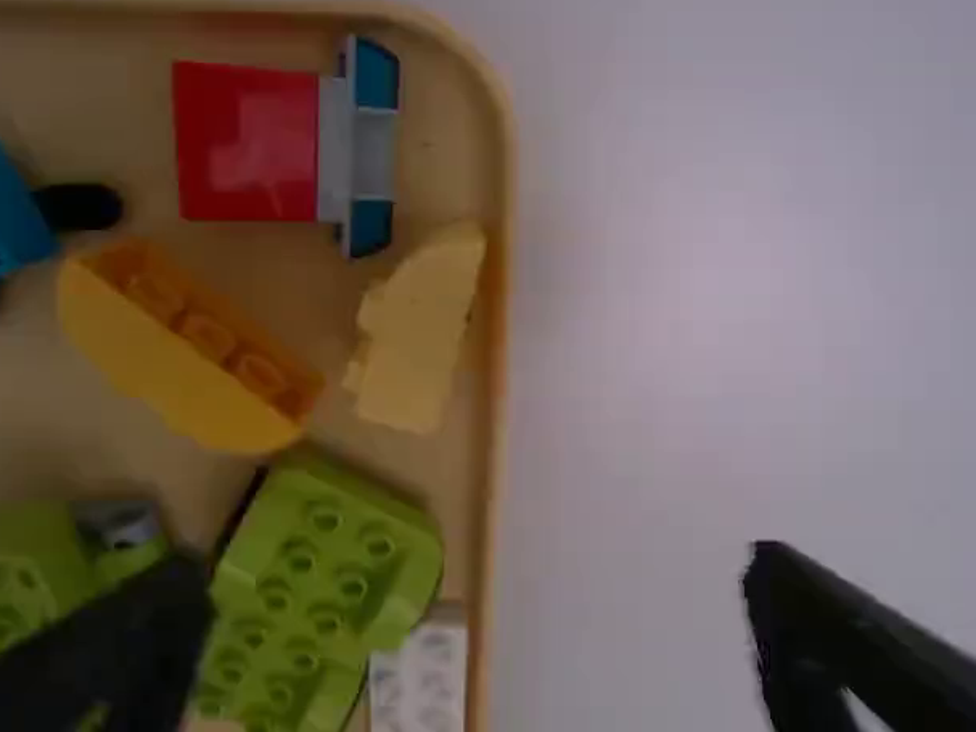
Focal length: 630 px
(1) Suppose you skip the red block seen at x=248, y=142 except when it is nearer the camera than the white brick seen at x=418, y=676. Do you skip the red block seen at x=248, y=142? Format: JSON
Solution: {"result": "no"}
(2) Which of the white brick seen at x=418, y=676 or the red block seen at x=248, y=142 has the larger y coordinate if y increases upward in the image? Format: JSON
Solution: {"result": "the red block"}
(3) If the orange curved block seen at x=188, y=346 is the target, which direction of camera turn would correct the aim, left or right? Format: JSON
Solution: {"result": "left"}
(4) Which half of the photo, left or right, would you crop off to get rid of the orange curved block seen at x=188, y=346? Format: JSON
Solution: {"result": "left"}
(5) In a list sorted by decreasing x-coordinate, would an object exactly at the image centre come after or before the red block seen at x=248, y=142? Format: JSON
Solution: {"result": "before"}
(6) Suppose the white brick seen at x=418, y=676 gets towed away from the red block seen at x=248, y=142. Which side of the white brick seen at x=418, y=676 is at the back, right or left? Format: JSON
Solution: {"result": "left"}
